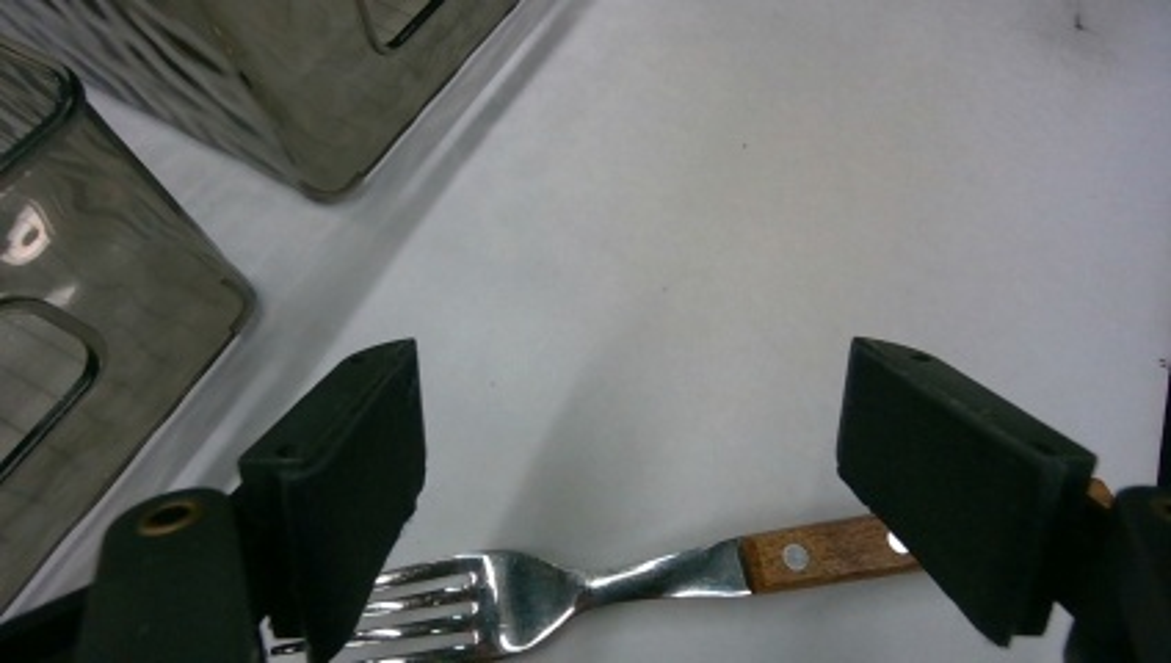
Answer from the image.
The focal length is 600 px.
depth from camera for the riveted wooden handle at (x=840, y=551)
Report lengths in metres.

Somewhere near 0.140 metres.

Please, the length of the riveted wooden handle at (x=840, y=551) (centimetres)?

Best guess, 3.6 centimetres.

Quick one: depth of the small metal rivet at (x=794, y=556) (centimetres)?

I'd say 13.9 centimetres.

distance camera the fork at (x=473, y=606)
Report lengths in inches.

5.5 inches.

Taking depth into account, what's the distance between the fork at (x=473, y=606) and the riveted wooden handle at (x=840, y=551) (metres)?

I'd say 0.087 metres.

